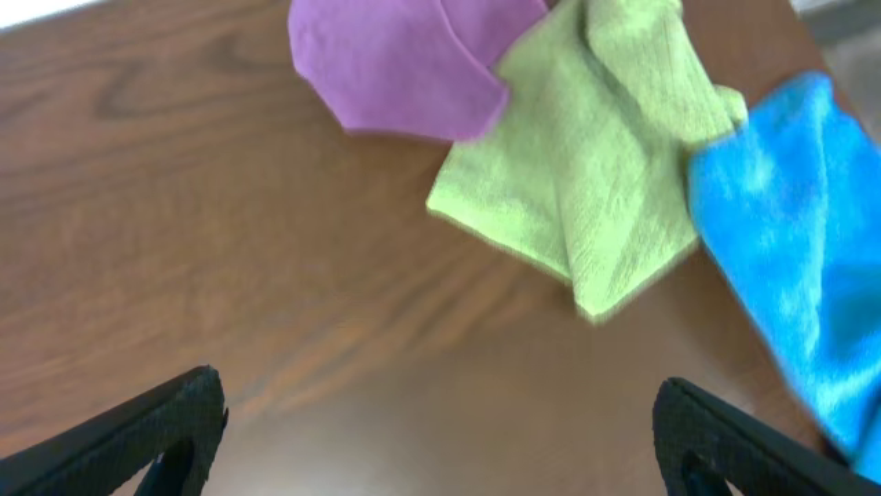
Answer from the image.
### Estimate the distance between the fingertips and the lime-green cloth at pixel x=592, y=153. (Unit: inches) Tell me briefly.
Close to 10.2 inches.

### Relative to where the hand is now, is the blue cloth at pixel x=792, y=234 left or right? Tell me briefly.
Going by the photo, right.

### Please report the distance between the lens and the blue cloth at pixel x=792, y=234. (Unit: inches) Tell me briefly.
Depth: 11.3 inches.

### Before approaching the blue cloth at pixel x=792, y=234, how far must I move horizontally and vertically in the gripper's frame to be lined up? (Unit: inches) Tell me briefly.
You'd move 9.1 inches to the right and 1.6 inches down.

